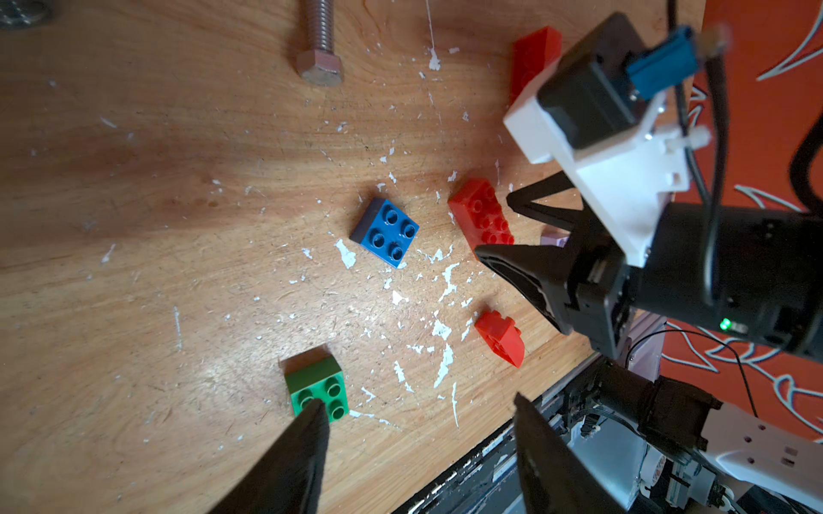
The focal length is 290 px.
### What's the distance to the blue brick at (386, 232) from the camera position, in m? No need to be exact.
That's 0.18 m.

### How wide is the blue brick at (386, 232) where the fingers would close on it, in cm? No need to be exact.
The blue brick at (386, 232): about 4 cm.

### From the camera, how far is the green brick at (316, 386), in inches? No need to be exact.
Its depth is about 7 in.

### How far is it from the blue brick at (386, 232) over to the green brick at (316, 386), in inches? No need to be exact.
About 4 in, straight-line.

